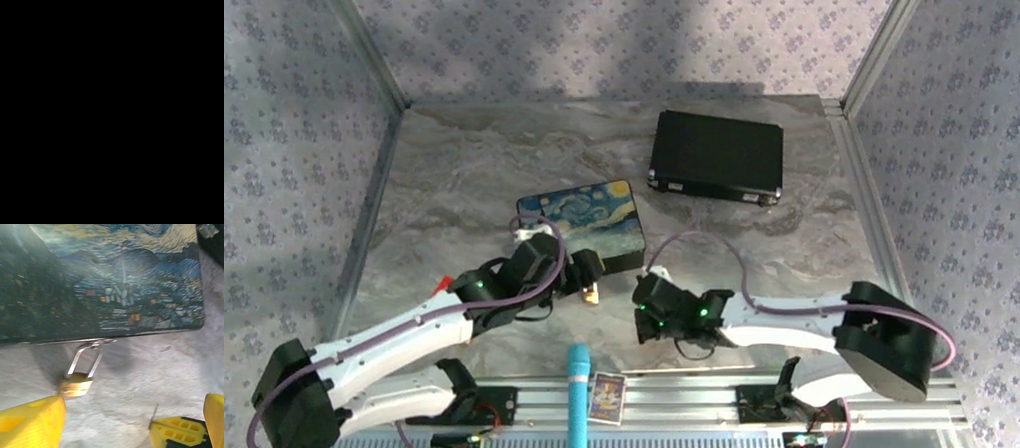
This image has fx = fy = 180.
Prompt: Under 110 mm from my fingertips to the Starry Night box at 120,285?
Response: yes

